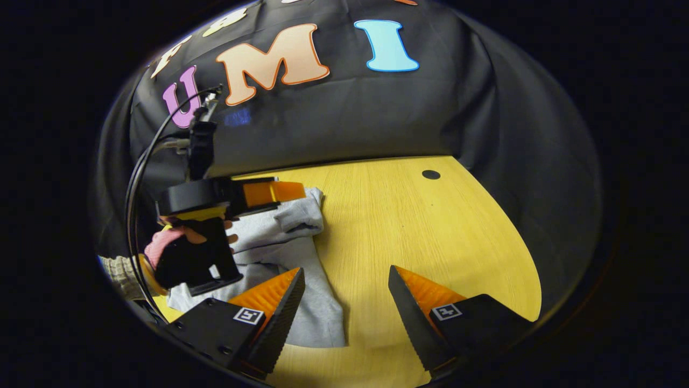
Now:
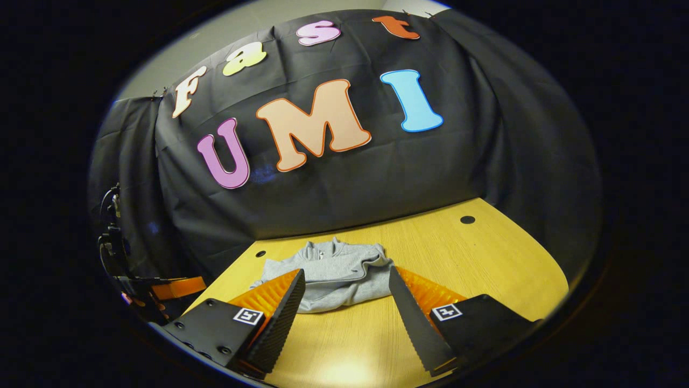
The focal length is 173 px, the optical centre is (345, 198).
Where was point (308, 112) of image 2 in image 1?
[265, 51]
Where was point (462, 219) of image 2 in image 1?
[424, 172]
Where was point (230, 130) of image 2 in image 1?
[189, 75]
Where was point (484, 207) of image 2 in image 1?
[455, 167]
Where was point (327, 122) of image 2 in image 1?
[283, 58]
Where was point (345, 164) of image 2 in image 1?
[297, 98]
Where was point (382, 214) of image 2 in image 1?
[332, 155]
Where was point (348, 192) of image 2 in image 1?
[296, 128]
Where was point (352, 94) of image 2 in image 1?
[317, 35]
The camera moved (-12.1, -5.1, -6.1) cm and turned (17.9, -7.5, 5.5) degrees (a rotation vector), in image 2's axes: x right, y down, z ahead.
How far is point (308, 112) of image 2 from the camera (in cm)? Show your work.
Match in image 1: (265, 51)
Lens distortion: too large to triangulate
Depth by eye ≈ 56.3 cm
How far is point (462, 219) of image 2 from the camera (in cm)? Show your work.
Match in image 1: (424, 172)
Lens distortion: too large to triangulate
Depth by eye ≈ 52.3 cm
